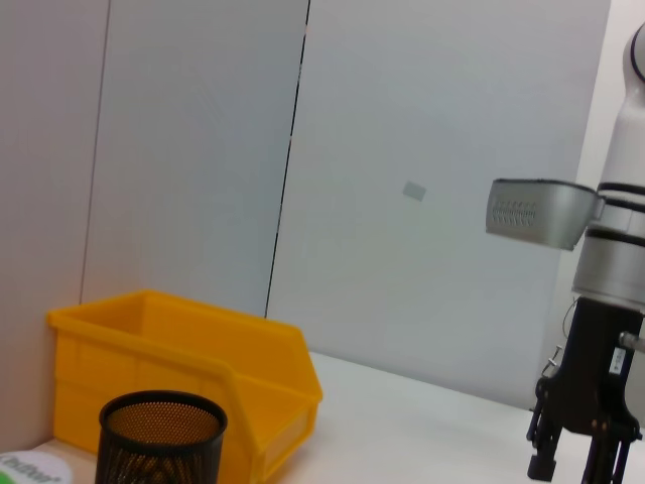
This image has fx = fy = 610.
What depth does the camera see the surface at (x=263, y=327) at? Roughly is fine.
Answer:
24 inches
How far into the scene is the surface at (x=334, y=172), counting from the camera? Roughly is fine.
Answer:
36 inches
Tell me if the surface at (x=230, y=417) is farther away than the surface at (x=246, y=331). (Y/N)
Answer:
N
